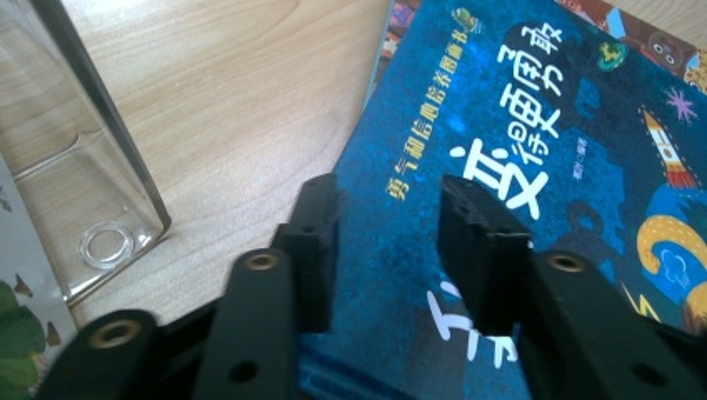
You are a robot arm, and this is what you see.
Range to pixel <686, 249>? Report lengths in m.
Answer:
0.158 metres
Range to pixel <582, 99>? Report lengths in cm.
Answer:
17.9 centimetres
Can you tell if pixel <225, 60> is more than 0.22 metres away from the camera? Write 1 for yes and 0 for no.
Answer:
0
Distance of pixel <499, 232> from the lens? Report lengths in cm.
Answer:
7.1 centimetres
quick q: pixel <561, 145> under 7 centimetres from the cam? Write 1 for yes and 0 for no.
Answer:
0
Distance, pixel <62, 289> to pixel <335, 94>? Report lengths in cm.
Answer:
12.7 centimetres
